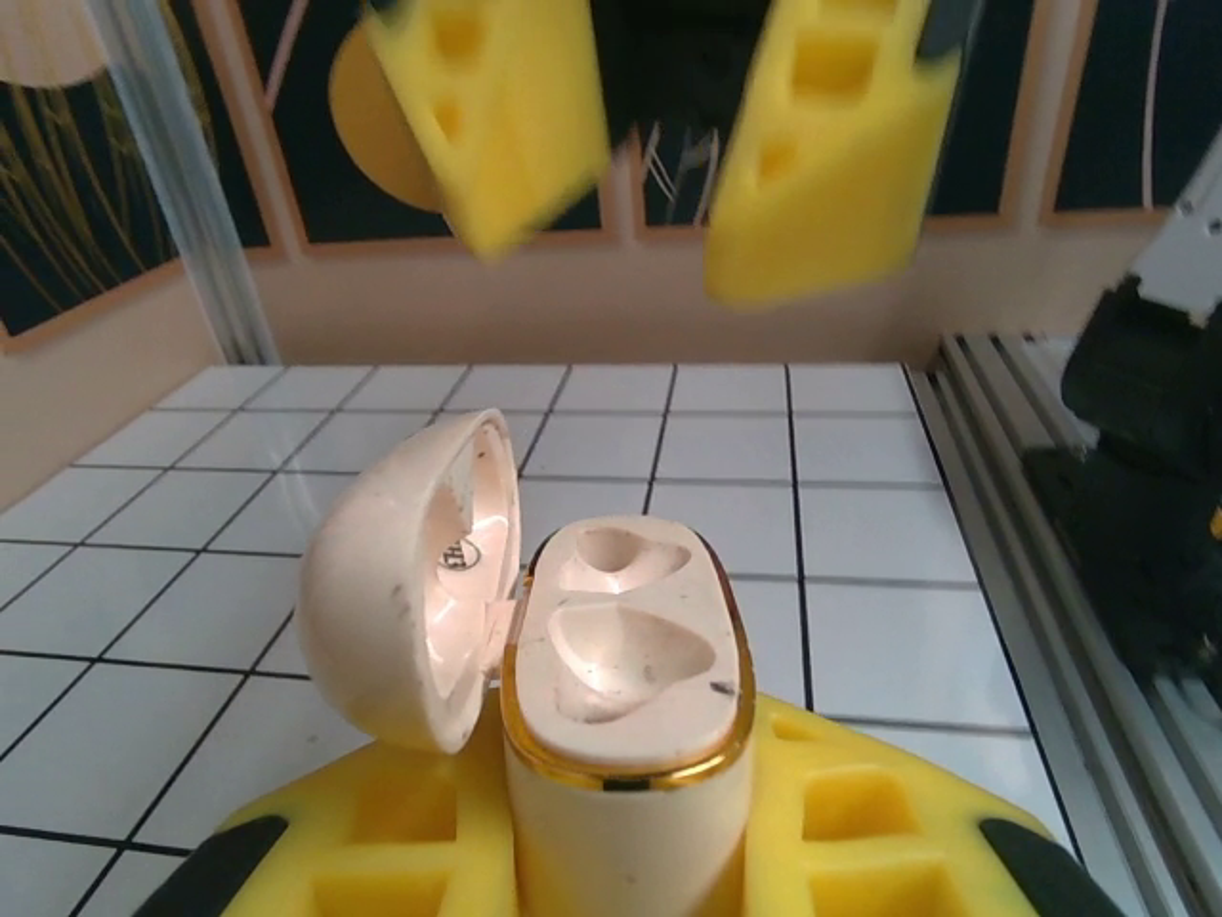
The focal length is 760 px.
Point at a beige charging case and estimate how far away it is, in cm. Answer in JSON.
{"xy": [621, 660], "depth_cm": 7.2}
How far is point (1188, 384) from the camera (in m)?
0.340
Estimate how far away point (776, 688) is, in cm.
37.5
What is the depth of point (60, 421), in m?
0.630
